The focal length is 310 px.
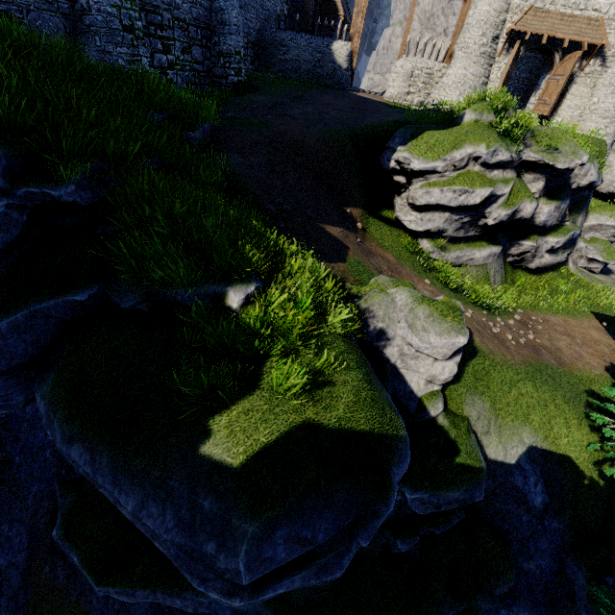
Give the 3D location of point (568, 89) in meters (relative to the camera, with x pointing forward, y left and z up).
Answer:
(21.23, -18.02, 15.03)

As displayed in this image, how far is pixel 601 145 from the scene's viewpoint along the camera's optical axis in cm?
1998

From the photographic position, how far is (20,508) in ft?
29.7

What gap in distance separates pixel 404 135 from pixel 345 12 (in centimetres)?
3151

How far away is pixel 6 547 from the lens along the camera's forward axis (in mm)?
8891

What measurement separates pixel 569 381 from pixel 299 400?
533 inches

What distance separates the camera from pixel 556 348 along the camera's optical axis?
48.2ft

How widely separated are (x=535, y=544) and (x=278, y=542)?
10.7 metres

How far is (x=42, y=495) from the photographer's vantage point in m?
9.03

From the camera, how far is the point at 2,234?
522 centimetres

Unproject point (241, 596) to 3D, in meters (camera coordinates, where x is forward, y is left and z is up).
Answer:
(3.96, 0.85, -3.72)

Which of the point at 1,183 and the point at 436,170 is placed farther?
the point at 436,170

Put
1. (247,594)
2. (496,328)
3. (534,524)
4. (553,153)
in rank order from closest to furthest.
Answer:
(247,594)
(534,524)
(496,328)
(553,153)

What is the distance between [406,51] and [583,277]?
21.7 m

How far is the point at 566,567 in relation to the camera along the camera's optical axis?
9.61 meters

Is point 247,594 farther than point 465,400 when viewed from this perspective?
No

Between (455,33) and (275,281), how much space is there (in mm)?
31202

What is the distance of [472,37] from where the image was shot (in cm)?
2064

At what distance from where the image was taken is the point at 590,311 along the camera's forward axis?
1812 cm

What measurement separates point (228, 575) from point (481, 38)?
97.6 feet

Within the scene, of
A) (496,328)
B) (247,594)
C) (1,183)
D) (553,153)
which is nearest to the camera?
(247,594)

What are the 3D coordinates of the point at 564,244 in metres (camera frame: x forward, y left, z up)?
(19.44, -16.25, 3.98)

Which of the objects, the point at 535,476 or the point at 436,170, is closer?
the point at 535,476
